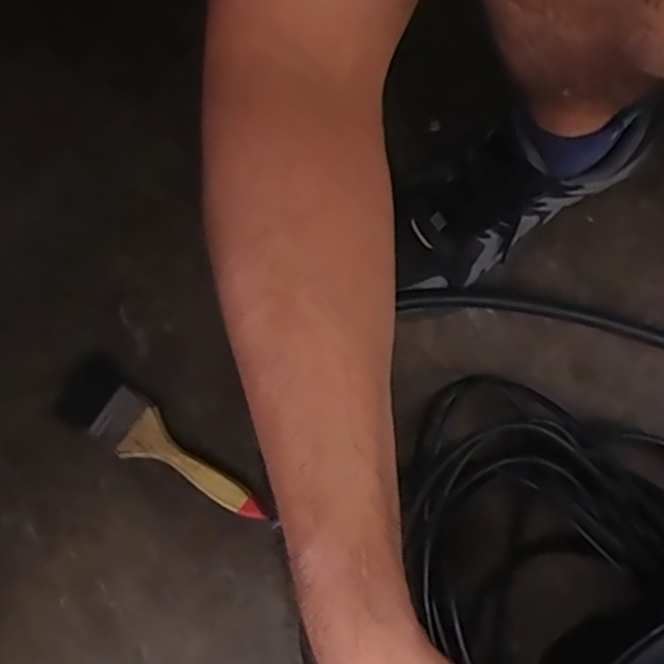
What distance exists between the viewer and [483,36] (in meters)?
0.585

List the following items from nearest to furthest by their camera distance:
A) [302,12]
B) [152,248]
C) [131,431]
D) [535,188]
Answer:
[302,12]
[535,188]
[131,431]
[152,248]

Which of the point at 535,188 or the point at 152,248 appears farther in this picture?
the point at 152,248

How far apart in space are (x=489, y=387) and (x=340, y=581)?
298 mm

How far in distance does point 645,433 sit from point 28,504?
488mm

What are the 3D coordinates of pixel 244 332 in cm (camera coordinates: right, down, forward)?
(-3.4, 0.0, 24.7)

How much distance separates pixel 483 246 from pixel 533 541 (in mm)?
227

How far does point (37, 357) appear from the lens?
55.4cm

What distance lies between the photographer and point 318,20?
0.228m

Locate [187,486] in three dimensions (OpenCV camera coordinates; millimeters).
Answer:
(-112, 120, 499)

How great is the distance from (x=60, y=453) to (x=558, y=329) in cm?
42.3

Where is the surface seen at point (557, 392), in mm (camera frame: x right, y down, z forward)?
(181, 48, 518)

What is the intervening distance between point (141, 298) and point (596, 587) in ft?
1.412

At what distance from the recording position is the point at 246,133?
241mm

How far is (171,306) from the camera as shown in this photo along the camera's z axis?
0.561 m

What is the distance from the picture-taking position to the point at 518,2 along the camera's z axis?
0.657ft

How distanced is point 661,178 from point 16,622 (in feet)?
2.123

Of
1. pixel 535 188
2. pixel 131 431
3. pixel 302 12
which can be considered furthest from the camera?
pixel 131 431

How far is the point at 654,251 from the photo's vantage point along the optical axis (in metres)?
0.560

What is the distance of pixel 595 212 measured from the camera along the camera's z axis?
1.865ft

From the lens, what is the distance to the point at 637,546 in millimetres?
455

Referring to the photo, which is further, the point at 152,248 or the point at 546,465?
the point at 152,248

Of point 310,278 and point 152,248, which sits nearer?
point 310,278
